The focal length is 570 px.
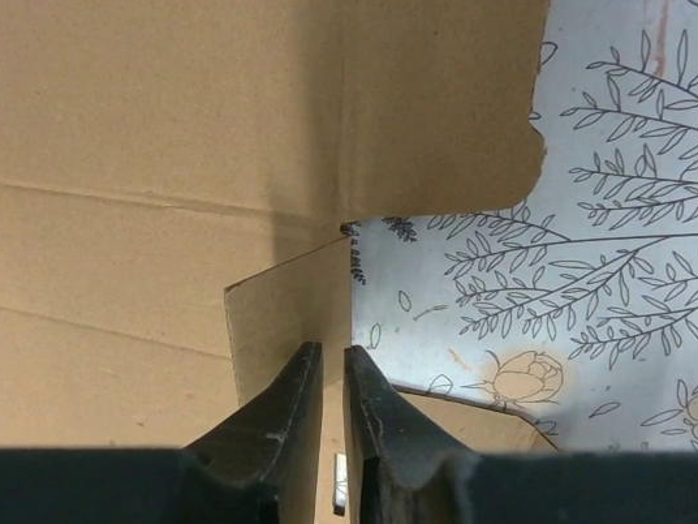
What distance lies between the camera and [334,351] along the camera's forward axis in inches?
6.05

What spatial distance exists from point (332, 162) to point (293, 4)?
3.6cm

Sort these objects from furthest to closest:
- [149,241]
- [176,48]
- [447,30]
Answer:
[149,241] → [176,48] → [447,30]

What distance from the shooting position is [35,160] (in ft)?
0.56

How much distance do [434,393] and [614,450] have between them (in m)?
0.05

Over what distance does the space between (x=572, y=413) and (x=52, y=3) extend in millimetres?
176

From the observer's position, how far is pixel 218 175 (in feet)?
0.50

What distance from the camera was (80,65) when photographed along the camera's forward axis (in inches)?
5.93

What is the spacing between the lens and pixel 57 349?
0.675ft

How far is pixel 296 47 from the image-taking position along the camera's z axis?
13.1 centimetres

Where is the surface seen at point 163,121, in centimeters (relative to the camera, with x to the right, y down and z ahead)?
(-5.0, -3.7, 15.0)

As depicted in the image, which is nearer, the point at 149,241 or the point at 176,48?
the point at 176,48

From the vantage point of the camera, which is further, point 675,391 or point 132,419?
point 132,419

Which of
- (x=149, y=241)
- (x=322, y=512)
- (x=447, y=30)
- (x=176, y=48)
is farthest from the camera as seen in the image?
(x=322, y=512)

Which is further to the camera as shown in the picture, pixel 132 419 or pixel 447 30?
pixel 132 419

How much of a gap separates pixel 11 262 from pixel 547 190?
0.17 m

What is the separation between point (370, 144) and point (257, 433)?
0.08 metres

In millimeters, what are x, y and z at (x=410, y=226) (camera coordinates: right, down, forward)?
(16, -9, 144)

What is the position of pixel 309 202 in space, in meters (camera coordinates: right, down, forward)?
(-0.010, -0.015, 0.148)

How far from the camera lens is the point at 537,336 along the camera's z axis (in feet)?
0.48

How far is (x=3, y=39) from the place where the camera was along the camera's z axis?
0.15m

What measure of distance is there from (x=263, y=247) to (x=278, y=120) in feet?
0.12

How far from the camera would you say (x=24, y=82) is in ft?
0.52
